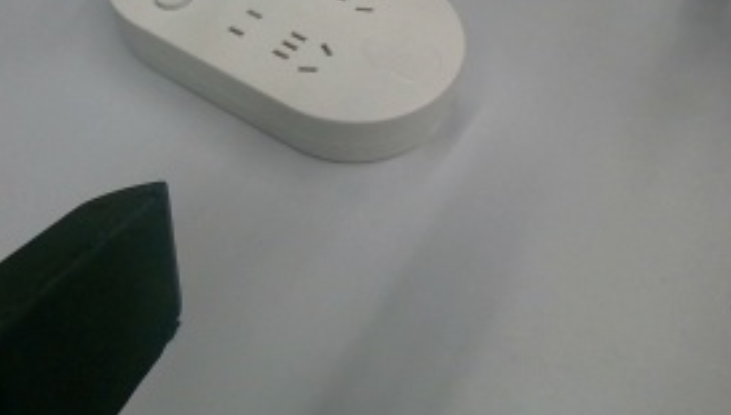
**Question:** Depth to the surface at (234,362), please.
**Answer:** Close to 21.8 cm.

**Question:** Camera-to-surface at (137,394) range?
**Answer:** 21.2 cm.

**Question:** distance the surface at (263,46) and the surface at (137,394)
**Answer:** Estimated: 14.4 cm.

**Question:** Say how far the surface at (231,127) is from the surface at (429,410).
**Answer:** I get 14.8 cm.

**Question:** Which is farther from the spot the photo was taken from, the surface at (429,410) or the surface at (231,127)?
**Answer:** Farther: the surface at (231,127)

**Question:** Calculate the distance from the surface at (234,362) to the surface at (427,191).
**Answer:** I'd say 10.3 cm.

**Question:** Estimate the distance from the camera to the surface at (263,46).
**Answer:** Its depth is about 24.9 cm.

**Question:** Estimate how far from the lens the surface at (183,258) is.
**Answer:** That's 23.6 cm.

